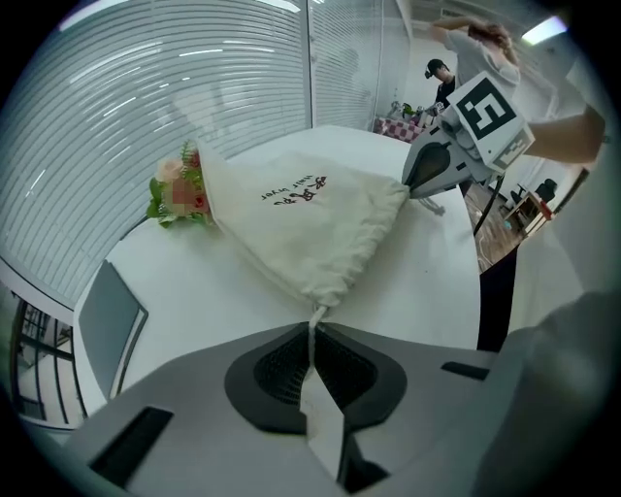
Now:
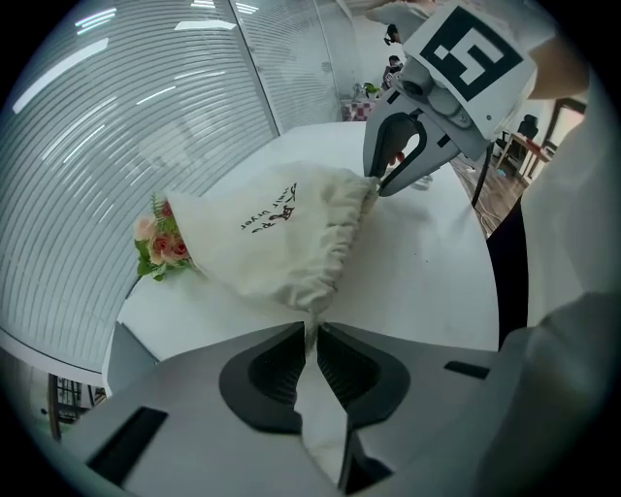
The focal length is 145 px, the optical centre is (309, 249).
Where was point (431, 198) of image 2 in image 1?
[444, 222]
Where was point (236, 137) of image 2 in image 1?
[271, 117]
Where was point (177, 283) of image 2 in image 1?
[182, 235]
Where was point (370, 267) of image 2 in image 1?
[382, 265]
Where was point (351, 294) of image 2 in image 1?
[362, 285]
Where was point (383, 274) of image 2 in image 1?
[393, 274]
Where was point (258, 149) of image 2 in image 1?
[288, 135]
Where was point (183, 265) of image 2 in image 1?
[196, 219]
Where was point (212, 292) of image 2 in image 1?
[219, 254]
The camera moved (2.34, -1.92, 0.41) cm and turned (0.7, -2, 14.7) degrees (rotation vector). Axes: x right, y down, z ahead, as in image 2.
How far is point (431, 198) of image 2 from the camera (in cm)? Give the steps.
In image 1: (444, 222)
Lens distortion: too large to triangulate
Depth ≈ 16.6 cm
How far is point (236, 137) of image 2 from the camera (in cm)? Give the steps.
In image 1: (271, 117)
Lens distortion: too large to triangulate
Depth ≈ 40.2 cm
